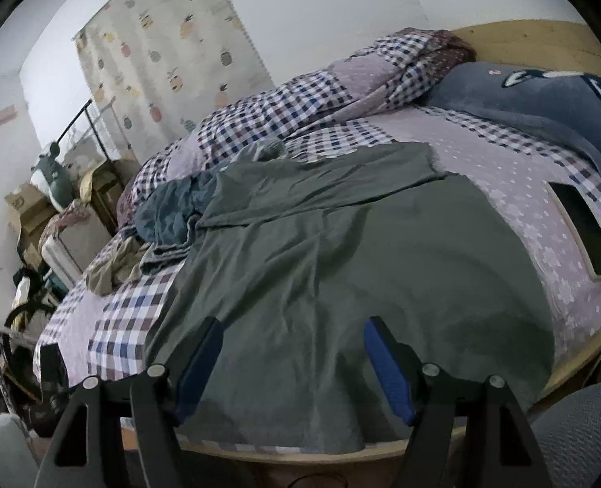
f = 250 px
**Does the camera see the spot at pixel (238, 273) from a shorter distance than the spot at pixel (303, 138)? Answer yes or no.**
Yes.

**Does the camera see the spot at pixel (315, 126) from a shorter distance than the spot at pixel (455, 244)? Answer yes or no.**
No.

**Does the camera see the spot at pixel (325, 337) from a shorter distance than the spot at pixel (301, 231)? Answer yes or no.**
Yes.

